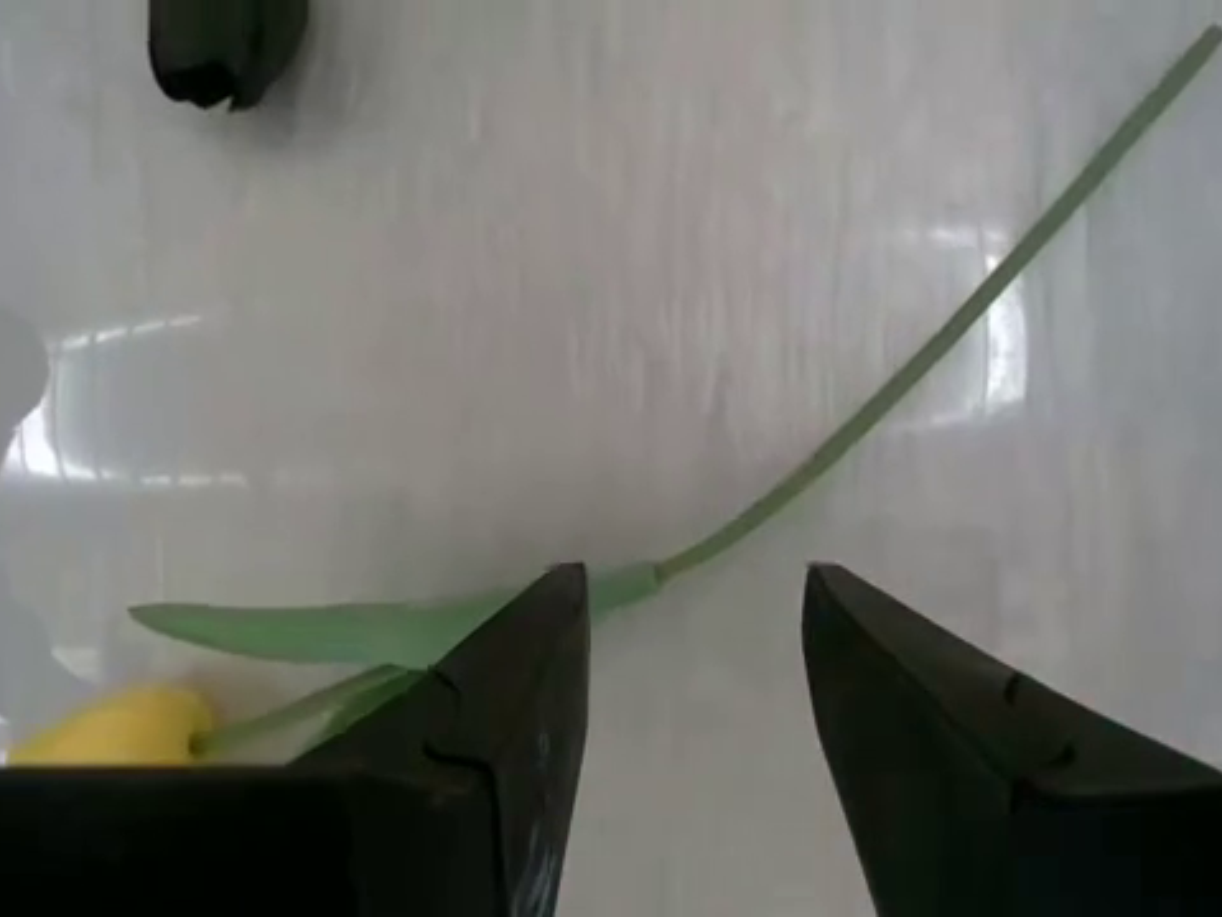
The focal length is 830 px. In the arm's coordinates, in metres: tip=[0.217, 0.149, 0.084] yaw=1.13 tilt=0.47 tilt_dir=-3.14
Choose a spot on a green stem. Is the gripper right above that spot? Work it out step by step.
Green stem: pixel (1202, 49)
Where the gripper would land: (746, 565)
Offset right in the picture ≈ 0.101 m
Offset up in the picture ≈ 0.114 m
Picture right, in the arm's axes = (cos(yaw), sin(yaw)) = (cos(1.13), sin(1.13)) = (0.427, 0.904)
Picture up, in the arm's axes = (-sin(yaw), cos(yaw)) = (-0.904, 0.427)
Move = offset right × picture right + offset up × picture up = 0.101 × (0.427, 0.904) + 0.114 × (-0.904, 0.427) = (-0.060, 0.140) m
Goal = tip + move = (0.217, 0.149) + (-0.060, 0.140) = (0.157, 0.289) m
Distance to move = √((-0.060)² + 0.140²) = 0.152 m
Lined up (within 0.02 m)? 0.152 ≥ 0.02, so no
